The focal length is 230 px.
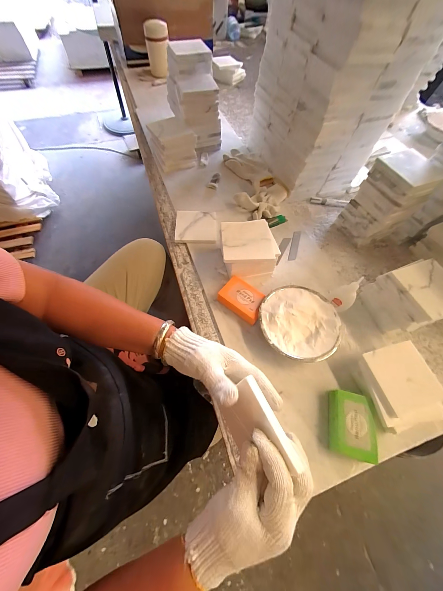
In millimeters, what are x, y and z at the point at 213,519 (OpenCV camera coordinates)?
(-8, 218, 221)

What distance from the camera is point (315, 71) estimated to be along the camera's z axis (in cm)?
47.4

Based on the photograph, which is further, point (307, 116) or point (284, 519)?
point (307, 116)

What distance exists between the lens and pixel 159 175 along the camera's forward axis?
2.316 ft

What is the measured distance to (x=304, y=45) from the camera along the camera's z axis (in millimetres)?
488

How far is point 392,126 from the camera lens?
890 millimetres

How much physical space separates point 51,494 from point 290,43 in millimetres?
841

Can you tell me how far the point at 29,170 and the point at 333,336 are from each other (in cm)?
230.6

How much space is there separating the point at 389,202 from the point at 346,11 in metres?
0.33

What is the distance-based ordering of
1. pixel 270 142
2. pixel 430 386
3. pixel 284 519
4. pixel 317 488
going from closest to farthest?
1. pixel 284 519
2. pixel 317 488
3. pixel 430 386
4. pixel 270 142

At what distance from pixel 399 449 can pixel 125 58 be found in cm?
169.3

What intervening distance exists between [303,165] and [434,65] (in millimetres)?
780

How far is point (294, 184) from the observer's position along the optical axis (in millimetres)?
632

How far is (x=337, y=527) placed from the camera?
3.121 ft

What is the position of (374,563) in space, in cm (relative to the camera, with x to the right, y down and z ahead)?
(62.4, 109.4, 93.5)

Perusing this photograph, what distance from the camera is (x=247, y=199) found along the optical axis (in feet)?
2.03

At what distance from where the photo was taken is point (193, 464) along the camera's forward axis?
103.0cm

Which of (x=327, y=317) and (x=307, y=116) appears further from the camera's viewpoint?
(x=307, y=116)

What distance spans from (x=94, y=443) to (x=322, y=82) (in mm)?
726

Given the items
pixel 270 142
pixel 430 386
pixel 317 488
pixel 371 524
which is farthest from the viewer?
pixel 371 524

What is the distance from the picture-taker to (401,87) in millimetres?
497

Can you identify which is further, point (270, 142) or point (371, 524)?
point (371, 524)

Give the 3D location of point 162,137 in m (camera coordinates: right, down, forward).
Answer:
(-0.162, -0.431, 0.636)
